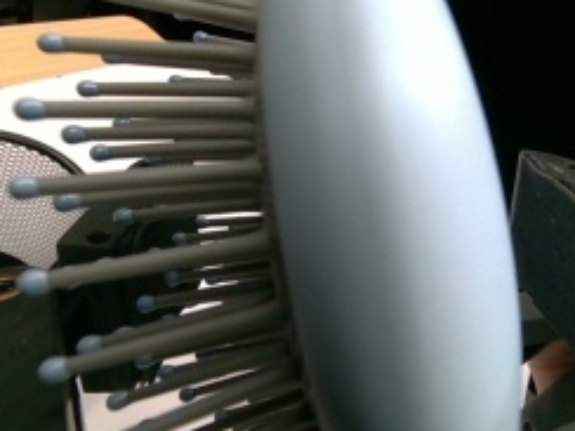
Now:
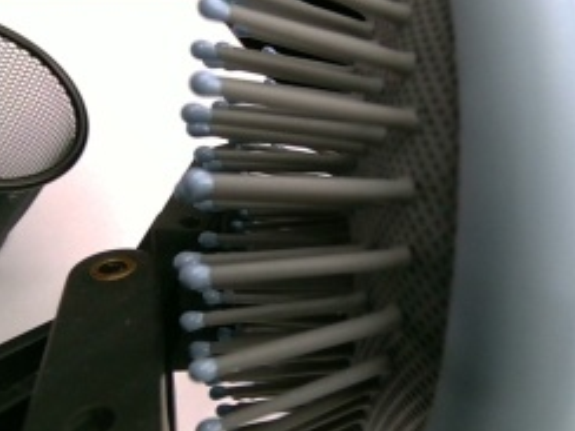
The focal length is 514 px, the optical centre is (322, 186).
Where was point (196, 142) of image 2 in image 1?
hidden
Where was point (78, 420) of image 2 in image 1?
on the gripper
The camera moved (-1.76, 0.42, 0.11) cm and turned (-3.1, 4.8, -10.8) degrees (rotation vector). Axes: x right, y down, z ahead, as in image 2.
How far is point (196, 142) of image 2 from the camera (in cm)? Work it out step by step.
Same point in image 1: hidden, so can't triangulate
Depth by eye ≈ 43.4 cm
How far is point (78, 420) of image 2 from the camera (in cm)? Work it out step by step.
Same point in image 1: it moves with the camera, so can't triangulate
Depth by eye ≈ 5.5 cm
